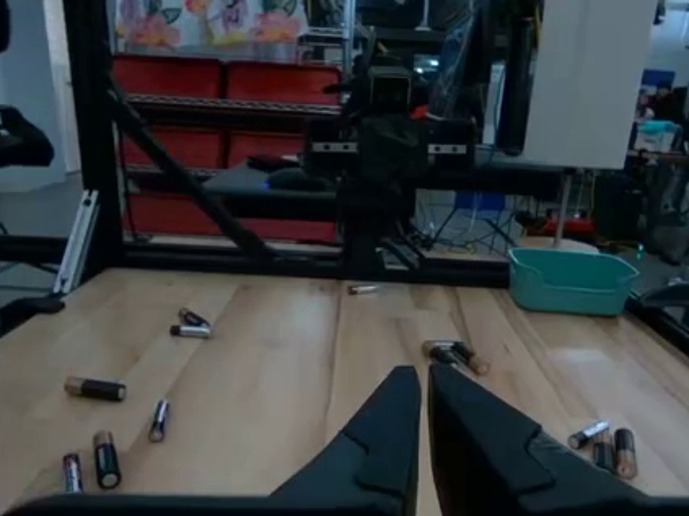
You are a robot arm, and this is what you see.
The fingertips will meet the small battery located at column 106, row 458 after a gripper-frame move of 18 centimetres to the left, 16 centimetres down and 19 centimetres forward.
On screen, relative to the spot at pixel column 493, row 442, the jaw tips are higher.
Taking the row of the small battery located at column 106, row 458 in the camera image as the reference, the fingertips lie above it.
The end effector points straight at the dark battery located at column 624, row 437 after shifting 18 centimetres to the right and 18 centimetres down.
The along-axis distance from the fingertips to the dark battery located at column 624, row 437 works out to 24 centimetres.
